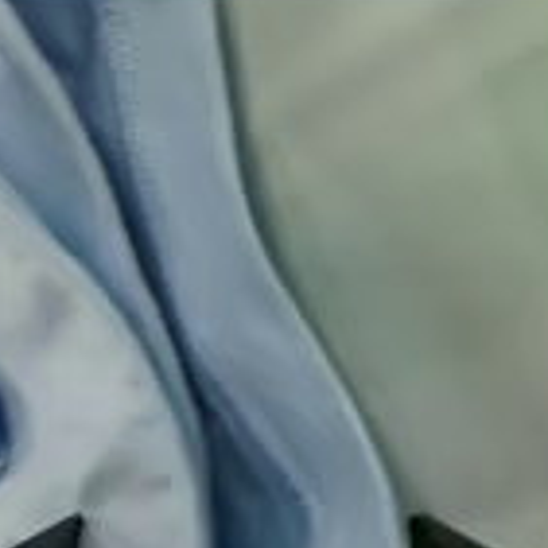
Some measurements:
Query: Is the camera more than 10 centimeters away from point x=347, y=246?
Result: yes
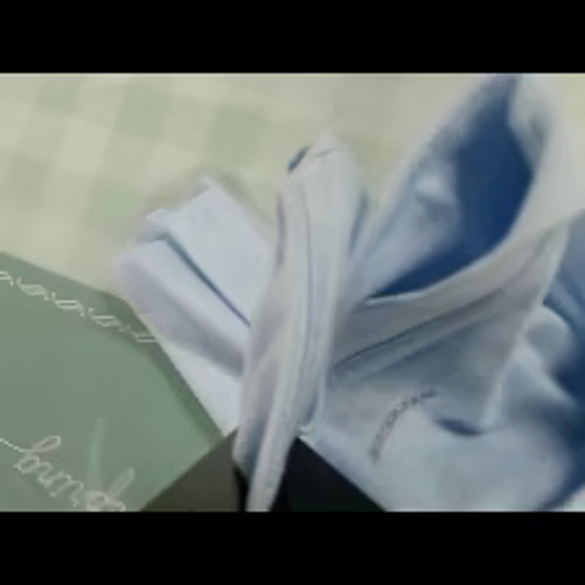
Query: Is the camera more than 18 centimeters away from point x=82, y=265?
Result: yes
